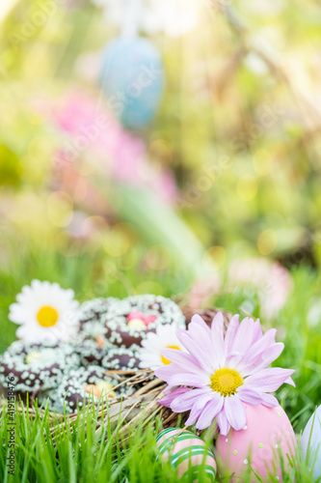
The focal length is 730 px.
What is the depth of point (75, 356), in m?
0.435
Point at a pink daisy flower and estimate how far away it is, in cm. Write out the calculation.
Position in the image: (222, 372)
Endpoints: (158, 401), (283, 347)
Size in pixels = √((283 - 158)² + (401 - 347)²) = 136 px
Real size ≈ 6.9 cm
Depth = focal length · real size / size in pixels = 730 · 6.9 / 136 = 37.0 cm
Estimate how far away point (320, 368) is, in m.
0.472
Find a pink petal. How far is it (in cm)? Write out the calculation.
Position in the image: (218, 338)
Endpoints: (217, 314), (220, 365)
Size in pixels = √((220 - 217)² + (365 - 314)²) = 51 px
Real size ≈ 2.6 cm
Depth = focal length · real size / size in pixels = 730 · 2.6 / 51 = 37.2 cm
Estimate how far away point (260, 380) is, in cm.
36.9
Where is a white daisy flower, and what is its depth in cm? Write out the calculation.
Position in the image: (44, 313)
Endpoints: (10, 307), (76, 318)
Size in pixels = √((76 - 10)² + (318 - 307)²) = 67 px
Real size ≈ 4.4 cm
Depth = focal length · real size / size in pixels = 730 · 4.4 / 67 = 47.9 cm
